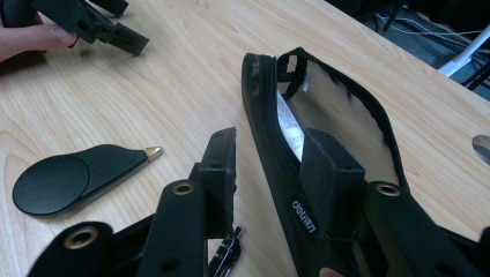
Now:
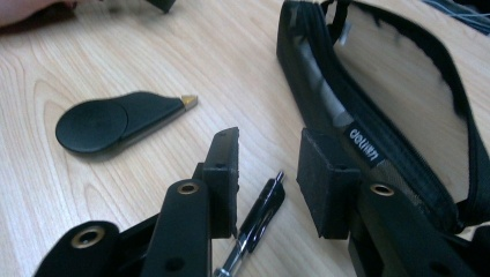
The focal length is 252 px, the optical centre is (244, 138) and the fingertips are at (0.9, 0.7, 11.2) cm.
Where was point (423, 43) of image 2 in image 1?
[369, 105]
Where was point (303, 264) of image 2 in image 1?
out of view
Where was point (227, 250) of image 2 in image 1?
out of view
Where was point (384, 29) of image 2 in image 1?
[337, 85]
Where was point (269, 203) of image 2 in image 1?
[226, 262]
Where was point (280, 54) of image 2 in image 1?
[244, 102]
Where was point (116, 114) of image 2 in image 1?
[77, 171]
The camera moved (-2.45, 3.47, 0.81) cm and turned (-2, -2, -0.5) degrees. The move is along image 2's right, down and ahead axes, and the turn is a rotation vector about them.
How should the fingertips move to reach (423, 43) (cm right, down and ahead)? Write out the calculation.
Same point in image 1: (369, 105)
Lens distortion: small
With the camera's turn undone = (369, 105) rotated by (2, 2, 0.5) degrees = (381, 96)
Parallax in y = 96 - 43 = 53 px
Pixels from centre = 96 - 138 = -42 px
Depth = (focal length * move down - pixels from centre * move ahead) / parallax = (252 * 3.47 - (-42) * 0.81) / 53 = (874.44 - (-34.02)) / 53 = 908.46 / 53 = 17.1 cm
Right of the camera: about 12.3 cm
Down from the camera: about -6.5 cm
From the fingertips = (right, down, depth) - fingertips = (12.3, -6.5, 17.1) - (0.9, 0.7, 11.2) = (11.4, -7.2, 5.9) cm
Between the fingers? no
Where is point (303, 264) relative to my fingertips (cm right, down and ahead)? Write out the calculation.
Same point in image 1: out of view, so can't triangulate
Estimated depth: about 15.5 cm
Right of the camera: about 3.6 cm
Down from the camera: about 7.9 cm
From the fingertips = (right, down, depth) - fingertips = (3.6, 7.9, 15.5) - (0.9, 0.7, 11.2) = (2.7, 7.2, 4.3) cm
Between the fingers? no
